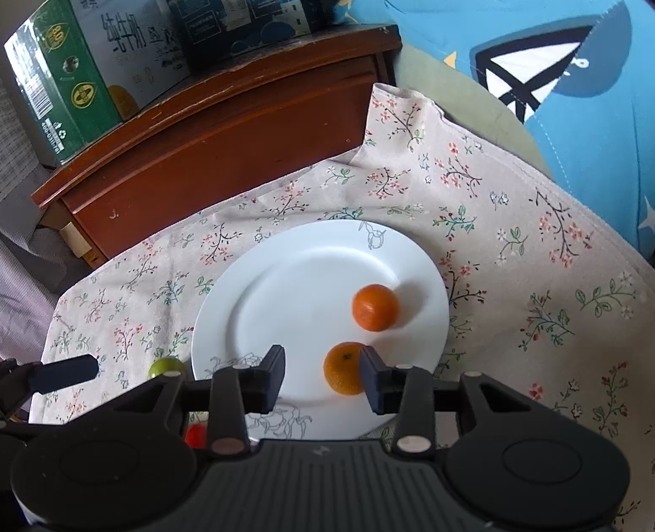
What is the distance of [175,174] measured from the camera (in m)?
0.341

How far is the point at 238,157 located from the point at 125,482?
0.363 metres

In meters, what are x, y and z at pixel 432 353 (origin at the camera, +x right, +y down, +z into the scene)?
(0.068, 0.055, 0.190)

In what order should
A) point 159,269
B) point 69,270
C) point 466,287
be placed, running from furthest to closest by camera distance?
point 69,270
point 159,269
point 466,287

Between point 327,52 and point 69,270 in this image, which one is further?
point 69,270

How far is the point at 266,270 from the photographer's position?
0.952 feet

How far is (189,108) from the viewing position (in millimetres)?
279

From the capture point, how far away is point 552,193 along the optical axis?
0.161m

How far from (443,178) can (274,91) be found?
0.660 feet

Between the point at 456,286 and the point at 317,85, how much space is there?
0.258 meters

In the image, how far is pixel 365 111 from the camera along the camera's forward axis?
350mm

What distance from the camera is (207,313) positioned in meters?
0.265

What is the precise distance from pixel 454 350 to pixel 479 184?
13.8cm

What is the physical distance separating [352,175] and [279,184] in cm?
9.5

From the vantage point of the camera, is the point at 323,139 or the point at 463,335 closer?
the point at 463,335

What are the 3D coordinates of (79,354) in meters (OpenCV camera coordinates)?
(-0.308, 0.106, 0.292)

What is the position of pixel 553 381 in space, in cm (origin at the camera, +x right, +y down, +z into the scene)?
(15.1, 7.4, 16.0)

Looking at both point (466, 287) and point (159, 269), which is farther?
point (159, 269)

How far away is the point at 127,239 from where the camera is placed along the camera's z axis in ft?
1.230

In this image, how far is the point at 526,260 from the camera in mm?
205

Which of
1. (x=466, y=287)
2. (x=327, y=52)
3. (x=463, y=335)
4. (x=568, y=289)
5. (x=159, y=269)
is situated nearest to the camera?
(x=568, y=289)

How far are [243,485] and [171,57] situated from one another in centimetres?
58.3

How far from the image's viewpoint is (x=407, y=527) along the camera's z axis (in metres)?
0.035
